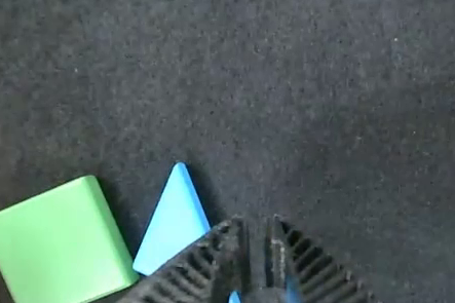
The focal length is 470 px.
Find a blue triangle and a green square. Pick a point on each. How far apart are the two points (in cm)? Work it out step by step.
Blue triangle: pixel (180, 222), depth ≈ 14.0 cm
Green square: pixel (57, 243), depth ≈ 14.2 cm
Offset in the image plane ≈ 3.8 cm
Depth offset = 14.2 − 14.0 = 0.2 cm
Distance = √(offset in the image plane² + depth offset²) = √(3.8² + 0.2²) = 3.8 cm
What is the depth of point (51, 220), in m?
0.142
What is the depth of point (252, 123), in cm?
14.4
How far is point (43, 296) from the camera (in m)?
0.144
